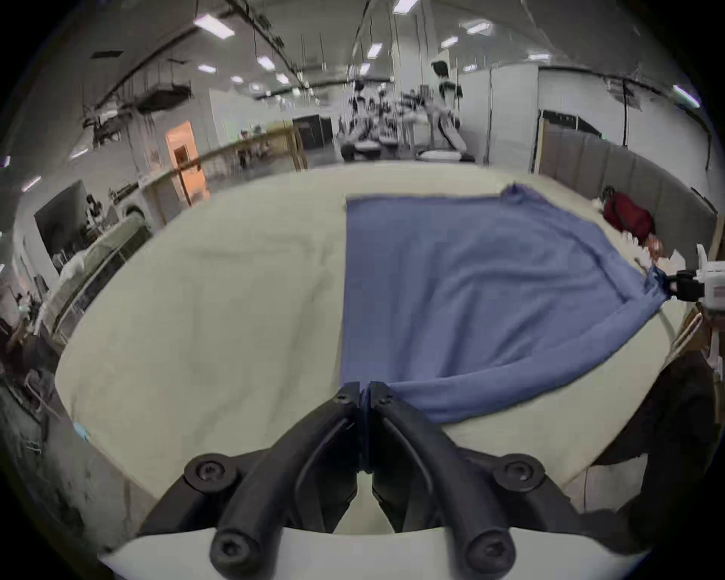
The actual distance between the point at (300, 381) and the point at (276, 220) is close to 37.2 centimetres.
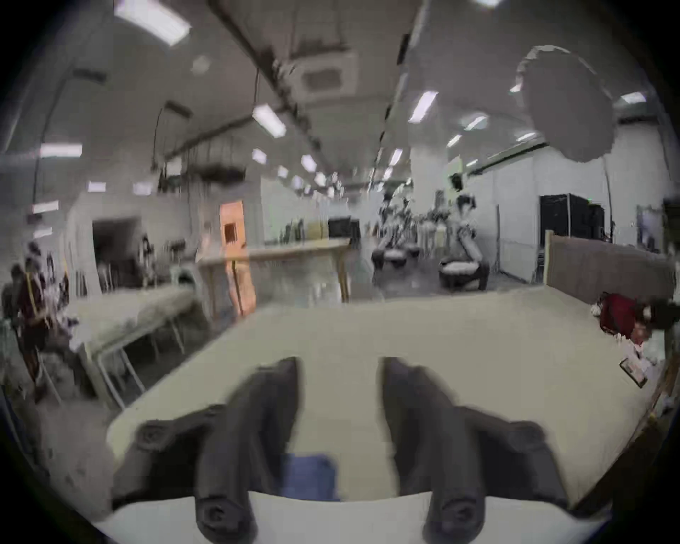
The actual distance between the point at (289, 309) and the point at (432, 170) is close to 603.3 centimetres.
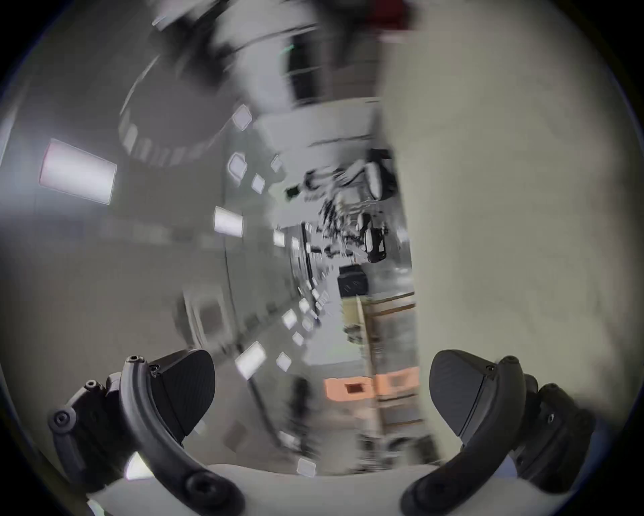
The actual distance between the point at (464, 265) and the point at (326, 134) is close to 309.6 centimetres.
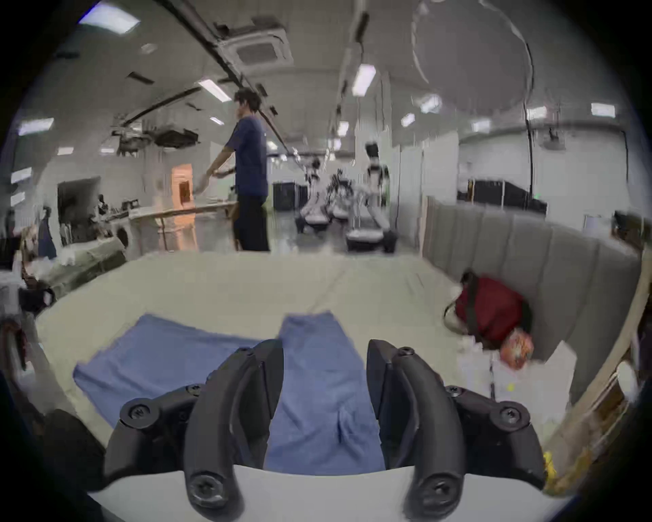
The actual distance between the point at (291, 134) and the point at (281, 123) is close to 73.8 centimetres.
